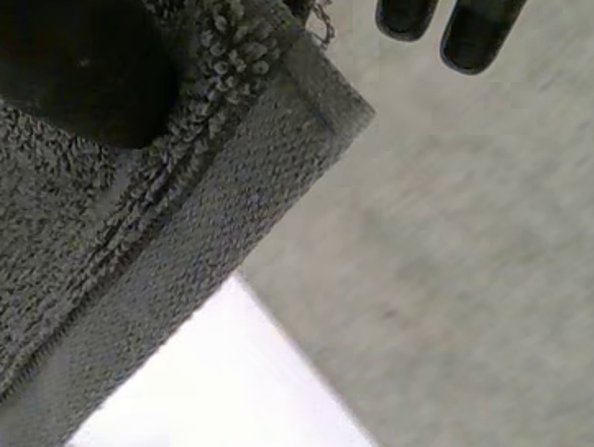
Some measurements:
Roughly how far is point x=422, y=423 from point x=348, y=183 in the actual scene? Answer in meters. approx. 0.264 m
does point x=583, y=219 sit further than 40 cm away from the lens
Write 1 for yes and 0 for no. 1
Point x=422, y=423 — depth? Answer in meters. approx. 0.705 m
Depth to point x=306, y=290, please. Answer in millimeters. approx. 730 mm
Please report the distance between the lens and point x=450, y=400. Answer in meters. approx. 0.695 m
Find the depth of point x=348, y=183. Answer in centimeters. approx. 70.7 cm
